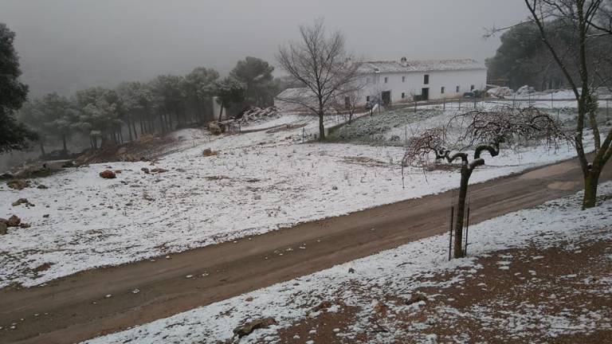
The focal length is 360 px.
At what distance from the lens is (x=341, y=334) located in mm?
6277

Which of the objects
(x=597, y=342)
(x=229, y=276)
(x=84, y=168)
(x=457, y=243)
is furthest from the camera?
(x=84, y=168)

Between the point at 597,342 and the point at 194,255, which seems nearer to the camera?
the point at 597,342

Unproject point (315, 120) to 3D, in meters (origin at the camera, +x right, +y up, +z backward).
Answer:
(1.20, 6.75, -47.88)

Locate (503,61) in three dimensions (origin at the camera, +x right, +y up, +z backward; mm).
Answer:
(36443, 20393, -67312)

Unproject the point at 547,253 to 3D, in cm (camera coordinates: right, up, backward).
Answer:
(549, -185, -827)

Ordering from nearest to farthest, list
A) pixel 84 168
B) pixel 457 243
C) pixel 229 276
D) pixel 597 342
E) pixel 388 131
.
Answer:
1. pixel 597 342
2. pixel 457 243
3. pixel 229 276
4. pixel 84 168
5. pixel 388 131

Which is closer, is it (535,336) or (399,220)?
(535,336)

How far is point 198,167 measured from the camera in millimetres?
23484

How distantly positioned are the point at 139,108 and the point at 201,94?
10962 mm

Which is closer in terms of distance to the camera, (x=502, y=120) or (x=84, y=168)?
(x=502, y=120)

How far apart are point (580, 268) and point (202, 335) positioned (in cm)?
749

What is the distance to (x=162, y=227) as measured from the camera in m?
14.3

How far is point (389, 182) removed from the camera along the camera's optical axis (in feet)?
63.5

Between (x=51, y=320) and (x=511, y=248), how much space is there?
11333 millimetres

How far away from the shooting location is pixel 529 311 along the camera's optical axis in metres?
5.98

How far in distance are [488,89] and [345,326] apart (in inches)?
2565

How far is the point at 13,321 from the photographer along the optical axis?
871 cm

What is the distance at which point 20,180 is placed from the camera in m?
17.8

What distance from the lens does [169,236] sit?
1355cm

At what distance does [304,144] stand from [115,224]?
69.2 ft

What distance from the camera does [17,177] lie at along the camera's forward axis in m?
18.8

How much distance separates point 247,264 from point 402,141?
2235 cm
